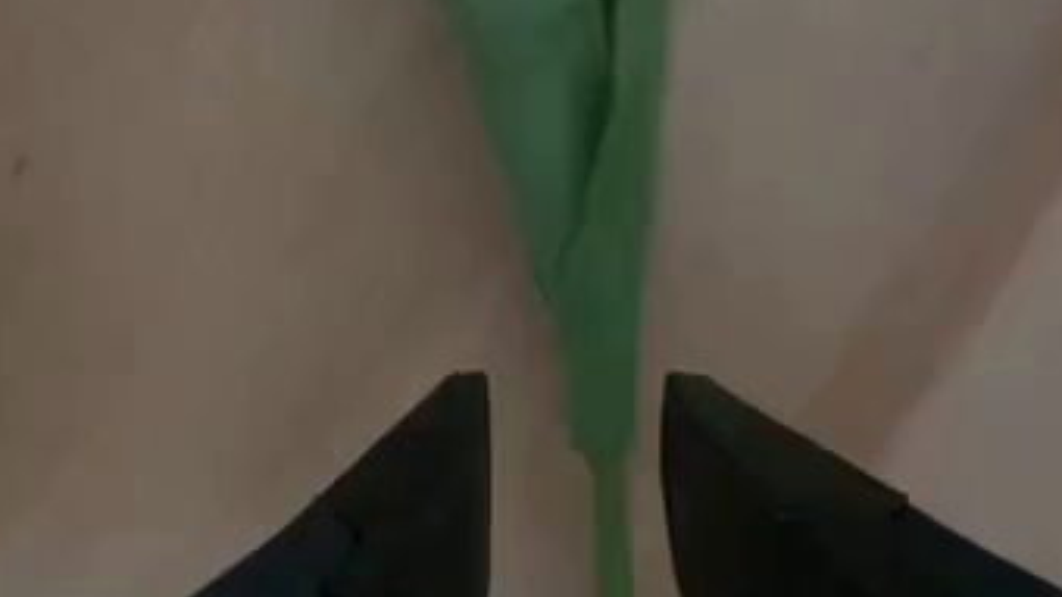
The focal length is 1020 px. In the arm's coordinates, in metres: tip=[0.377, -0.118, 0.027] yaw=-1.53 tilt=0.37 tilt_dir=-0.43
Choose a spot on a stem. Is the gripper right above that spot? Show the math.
Stem: pixel (601, 536)
Going straight down, the gripper lands at: (541, 391)
Error right in the picture: about 0.008 m
Error up in the picture: about -0.019 m
Picture right, in the arm's axes = (cos(yaw), sin(yaw)) = (cos(-1.53), sin(-1.53)) = (0.041, -0.999)
Picture up, in the arm's axes = (-sin(yaw), cos(yaw)) = (0.999, 0.041)
Move = error right * picture right + error up * picture up = 0.008 * (0.041, -0.999) + (-0.019) * (0.999, 0.041) = (-0.019, -0.009) m
New position = tip + move = (0.377, -0.118) + (-0.019, -0.009) = (0.358, -0.127) m
Distance to move = sqrt((-0.019)^2 + (-0.009)^2) = 0.021 m
Lined up (within 0.02 m)? 0.021 >= 0.02, so no
